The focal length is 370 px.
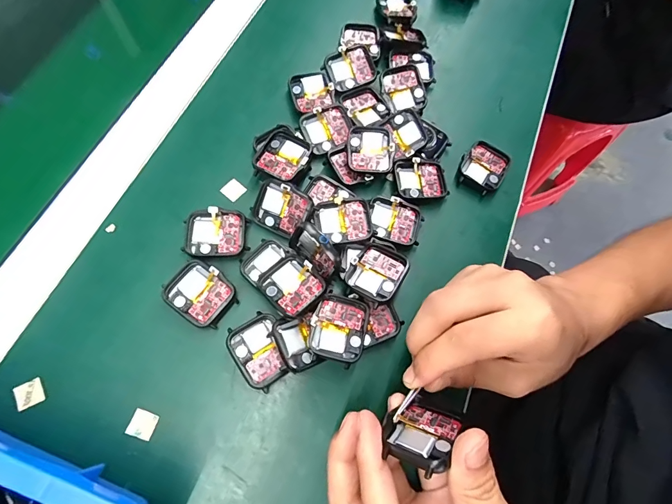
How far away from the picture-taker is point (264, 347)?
0.828 ft

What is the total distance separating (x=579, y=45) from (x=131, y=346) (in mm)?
811

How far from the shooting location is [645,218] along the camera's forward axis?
1.258m

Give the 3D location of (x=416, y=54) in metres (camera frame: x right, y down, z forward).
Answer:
(0.077, -0.188, 0.350)

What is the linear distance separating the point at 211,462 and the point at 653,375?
365 millimetres

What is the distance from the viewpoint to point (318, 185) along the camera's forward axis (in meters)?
0.291

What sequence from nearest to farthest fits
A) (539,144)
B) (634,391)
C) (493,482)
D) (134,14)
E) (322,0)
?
(493,482) < (634,391) < (322,0) < (134,14) < (539,144)

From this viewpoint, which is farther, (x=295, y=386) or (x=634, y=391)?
(x=634, y=391)

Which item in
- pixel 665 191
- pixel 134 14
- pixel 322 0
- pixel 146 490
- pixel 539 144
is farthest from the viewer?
pixel 665 191

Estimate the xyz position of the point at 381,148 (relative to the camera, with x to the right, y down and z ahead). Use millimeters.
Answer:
(37, -85, 301)

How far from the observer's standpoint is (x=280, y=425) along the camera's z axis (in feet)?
0.800

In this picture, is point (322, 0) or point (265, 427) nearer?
point (265, 427)

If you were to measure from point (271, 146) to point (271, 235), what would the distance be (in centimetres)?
7.2

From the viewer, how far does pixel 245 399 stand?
247 millimetres

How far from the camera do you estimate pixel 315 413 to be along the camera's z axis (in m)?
0.247

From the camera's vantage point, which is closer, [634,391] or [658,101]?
[634,391]

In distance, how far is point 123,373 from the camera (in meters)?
0.242

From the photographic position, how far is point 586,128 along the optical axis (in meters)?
0.802

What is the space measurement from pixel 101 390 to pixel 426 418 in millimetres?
206

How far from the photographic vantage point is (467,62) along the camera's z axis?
1.213 feet

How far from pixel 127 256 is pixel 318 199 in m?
0.148

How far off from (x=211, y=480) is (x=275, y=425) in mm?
49

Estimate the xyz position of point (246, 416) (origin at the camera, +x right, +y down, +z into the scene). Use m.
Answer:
(-0.060, 0.109, 0.243)
